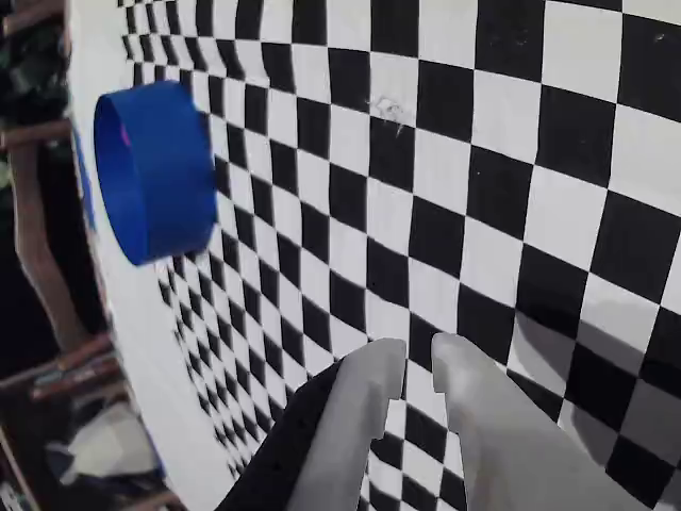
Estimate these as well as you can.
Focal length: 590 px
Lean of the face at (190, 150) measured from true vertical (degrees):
0 deg
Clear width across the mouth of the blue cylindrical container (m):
0.099 m
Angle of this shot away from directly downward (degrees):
57 deg
